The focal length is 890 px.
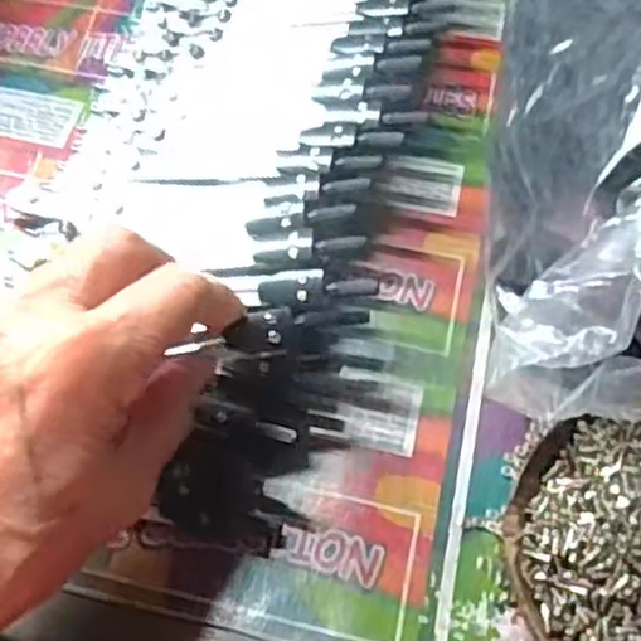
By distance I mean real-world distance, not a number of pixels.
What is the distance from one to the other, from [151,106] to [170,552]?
7.65 inches

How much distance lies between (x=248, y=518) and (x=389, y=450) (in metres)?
0.057

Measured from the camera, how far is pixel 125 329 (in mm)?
227

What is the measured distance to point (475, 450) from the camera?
1.060 ft

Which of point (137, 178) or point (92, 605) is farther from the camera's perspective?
point (137, 178)

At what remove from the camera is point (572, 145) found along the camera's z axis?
12.71 inches

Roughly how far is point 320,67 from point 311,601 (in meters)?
0.211

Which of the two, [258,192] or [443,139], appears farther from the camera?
[443,139]

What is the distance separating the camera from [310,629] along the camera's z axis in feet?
0.930

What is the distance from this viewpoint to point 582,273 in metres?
0.286

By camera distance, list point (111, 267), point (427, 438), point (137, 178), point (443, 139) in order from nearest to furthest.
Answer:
1. point (111, 267)
2. point (427, 438)
3. point (137, 178)
4. point (443, 139)

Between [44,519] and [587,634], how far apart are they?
16.7cm

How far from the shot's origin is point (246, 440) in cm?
31.5

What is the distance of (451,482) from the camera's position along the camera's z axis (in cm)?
31.6

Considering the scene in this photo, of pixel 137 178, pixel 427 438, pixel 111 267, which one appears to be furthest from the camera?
pixel 137 178

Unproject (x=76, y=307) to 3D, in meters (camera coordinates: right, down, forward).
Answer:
(-0.066, -0.003, 0.233)

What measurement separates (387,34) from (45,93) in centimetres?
16.3

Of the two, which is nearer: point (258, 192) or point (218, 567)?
point (218, 567)

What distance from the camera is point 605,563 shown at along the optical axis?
11.11 inches

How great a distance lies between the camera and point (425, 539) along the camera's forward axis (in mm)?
304

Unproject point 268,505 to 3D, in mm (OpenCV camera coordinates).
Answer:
(-18, 64, 305)

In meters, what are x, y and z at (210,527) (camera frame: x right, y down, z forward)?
(-0.037, 0.070, 0.297)

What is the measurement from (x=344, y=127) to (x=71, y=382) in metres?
0.172
